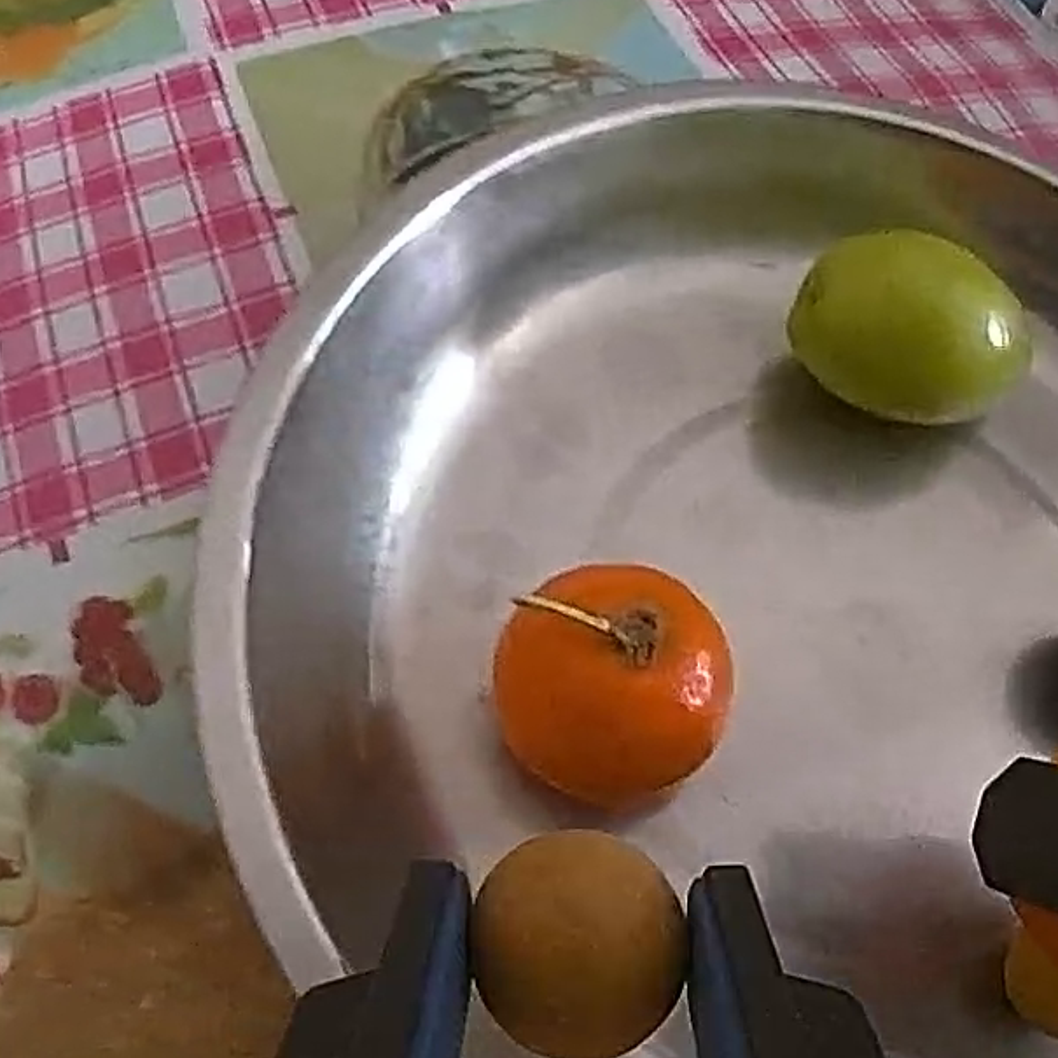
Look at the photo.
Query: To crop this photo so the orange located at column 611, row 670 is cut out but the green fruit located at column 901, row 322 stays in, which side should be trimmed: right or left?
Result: Left.
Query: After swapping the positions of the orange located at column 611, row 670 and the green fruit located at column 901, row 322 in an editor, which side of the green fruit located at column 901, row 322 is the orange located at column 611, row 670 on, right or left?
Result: Right.
